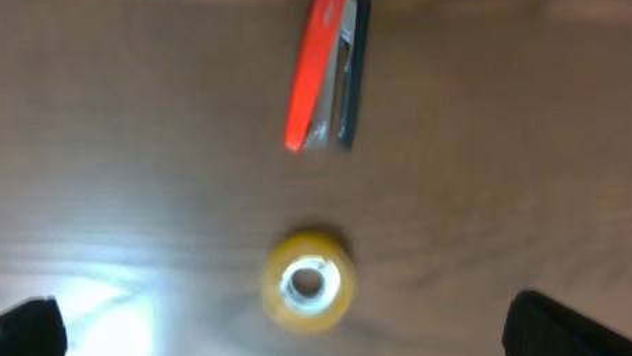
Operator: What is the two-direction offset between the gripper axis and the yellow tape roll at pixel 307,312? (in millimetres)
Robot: right by 16 mm, then down by 128 mm
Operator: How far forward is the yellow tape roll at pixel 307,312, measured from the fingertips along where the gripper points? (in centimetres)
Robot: ~14.6 cm
